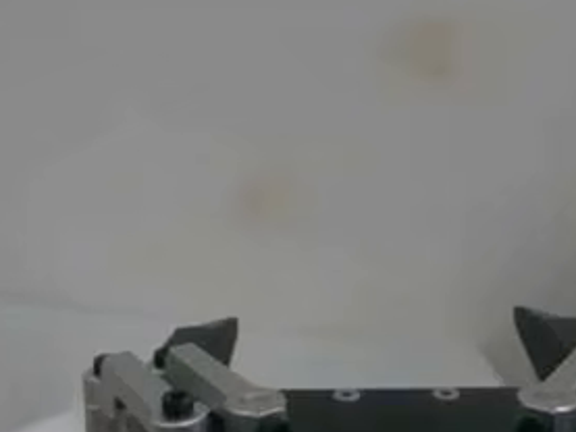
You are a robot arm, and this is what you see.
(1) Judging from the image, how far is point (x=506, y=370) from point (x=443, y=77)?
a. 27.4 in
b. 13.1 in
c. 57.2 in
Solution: b. 13.1 in
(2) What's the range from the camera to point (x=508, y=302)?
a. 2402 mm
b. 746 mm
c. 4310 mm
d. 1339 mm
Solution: b. 746 mm
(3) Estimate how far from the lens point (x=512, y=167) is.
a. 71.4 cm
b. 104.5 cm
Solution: a. 71.4 cm
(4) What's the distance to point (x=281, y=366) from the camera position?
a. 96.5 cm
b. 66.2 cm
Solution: b. 66.2 cm
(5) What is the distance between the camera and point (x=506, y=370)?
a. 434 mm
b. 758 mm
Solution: b. 758 mm
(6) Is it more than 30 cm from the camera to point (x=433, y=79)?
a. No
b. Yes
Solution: b. Yes
